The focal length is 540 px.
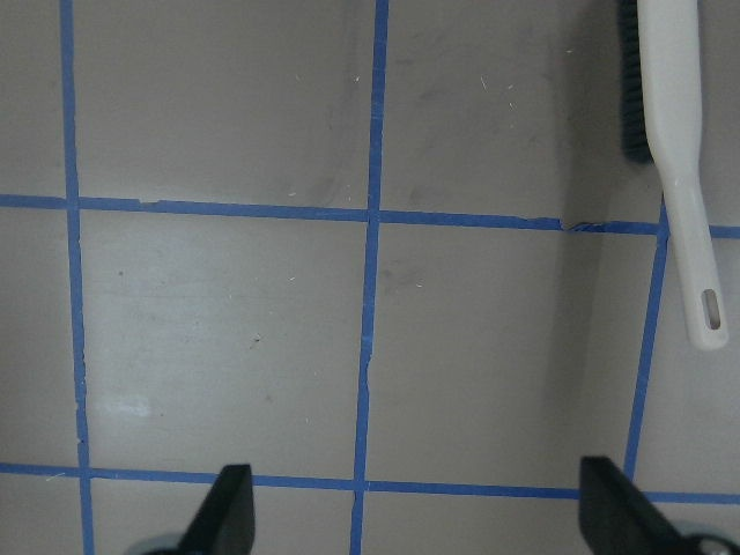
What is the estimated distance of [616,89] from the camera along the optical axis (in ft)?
1.370

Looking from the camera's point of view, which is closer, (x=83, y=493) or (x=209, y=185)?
(x=209, y=185)

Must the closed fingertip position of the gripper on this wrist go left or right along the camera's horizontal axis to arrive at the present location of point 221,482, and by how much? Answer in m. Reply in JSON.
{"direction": "left", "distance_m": 0.050}

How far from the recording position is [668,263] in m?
0.443

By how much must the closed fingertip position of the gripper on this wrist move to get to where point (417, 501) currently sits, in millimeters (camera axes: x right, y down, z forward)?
(30, 142, 322)

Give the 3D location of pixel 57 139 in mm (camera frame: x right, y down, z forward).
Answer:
(-250, -112, 425)

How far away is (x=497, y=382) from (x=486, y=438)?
53 mm

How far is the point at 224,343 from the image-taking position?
0.456 metres

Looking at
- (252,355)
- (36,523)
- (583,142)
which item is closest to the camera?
(583,142)

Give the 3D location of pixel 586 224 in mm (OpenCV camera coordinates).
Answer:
(175, -45, 437)

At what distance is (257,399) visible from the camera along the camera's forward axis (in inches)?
18.32

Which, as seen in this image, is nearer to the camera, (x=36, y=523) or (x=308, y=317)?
(x=308, y=317)

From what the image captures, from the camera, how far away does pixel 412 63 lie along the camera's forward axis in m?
0.415

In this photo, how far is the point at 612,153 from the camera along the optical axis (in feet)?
1.399

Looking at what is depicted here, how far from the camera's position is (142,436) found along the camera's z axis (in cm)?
47.2

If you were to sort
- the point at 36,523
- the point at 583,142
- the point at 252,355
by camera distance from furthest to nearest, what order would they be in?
1. the point at 36,523
2. the point at 252,355
3. the point at 583,142

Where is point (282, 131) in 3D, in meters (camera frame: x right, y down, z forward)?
(-0.070, -0.117, 0.424)

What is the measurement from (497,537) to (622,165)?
34.3 cm

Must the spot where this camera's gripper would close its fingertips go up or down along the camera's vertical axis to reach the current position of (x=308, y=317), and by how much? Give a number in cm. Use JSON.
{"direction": "up", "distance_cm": 2.6}

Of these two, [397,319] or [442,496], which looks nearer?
[397,319]

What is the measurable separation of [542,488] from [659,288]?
7.97 inches

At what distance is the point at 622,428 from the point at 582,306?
11.8cm

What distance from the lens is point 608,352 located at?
457mm

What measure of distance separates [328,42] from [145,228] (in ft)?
0.685

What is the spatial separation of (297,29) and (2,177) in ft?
0.870

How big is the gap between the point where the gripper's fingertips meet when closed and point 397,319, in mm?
293

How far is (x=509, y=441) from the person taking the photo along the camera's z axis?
0.472 metres
